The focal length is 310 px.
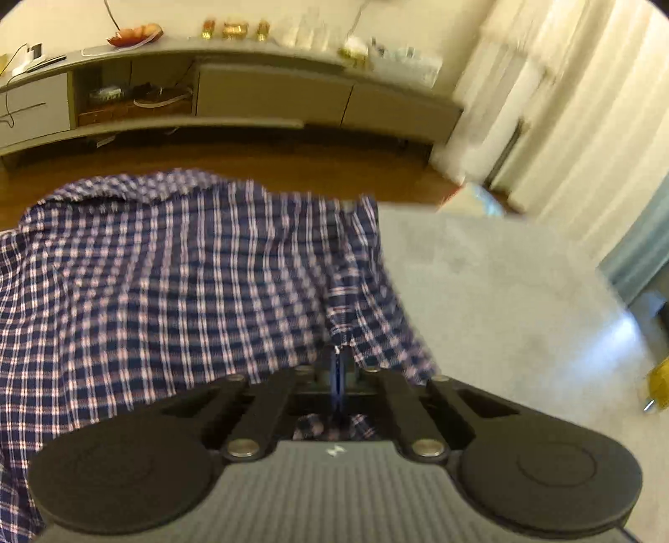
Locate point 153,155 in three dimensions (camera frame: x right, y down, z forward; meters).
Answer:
(-0.638, -0.452, 0.892)

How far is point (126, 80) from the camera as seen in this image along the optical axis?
759 millimetres

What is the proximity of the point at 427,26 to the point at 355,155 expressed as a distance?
767 mm

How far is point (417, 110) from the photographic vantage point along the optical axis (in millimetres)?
1077

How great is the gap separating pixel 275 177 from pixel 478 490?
3.376ft

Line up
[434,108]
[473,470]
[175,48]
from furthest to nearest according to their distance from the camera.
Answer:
[434,108]
[175,48]
[473,470]

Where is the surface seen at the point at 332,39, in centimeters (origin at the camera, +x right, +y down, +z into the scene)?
(-0.9, -94.3, 92.8)

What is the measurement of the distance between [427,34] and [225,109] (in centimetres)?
100.5

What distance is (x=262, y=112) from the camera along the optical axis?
0.929 metres

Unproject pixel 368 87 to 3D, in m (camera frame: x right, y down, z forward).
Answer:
(0.119, -0.707, 0.952)

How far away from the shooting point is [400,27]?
1.018 m

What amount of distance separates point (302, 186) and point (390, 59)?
2.404 ft

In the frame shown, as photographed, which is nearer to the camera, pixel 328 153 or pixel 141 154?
pixel 141 154

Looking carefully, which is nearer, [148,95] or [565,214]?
[148,95]

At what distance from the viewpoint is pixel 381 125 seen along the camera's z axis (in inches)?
43.46

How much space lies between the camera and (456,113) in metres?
1.124

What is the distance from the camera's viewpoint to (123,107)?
0.737 metres

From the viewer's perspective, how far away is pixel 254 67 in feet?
2.584

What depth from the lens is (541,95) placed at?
1.008 m

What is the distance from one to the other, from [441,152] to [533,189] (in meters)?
0.527

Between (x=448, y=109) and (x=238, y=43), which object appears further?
(x=448, y=109)

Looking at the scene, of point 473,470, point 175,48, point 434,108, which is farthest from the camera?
point 434,108

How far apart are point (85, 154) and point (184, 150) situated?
42.1 cm
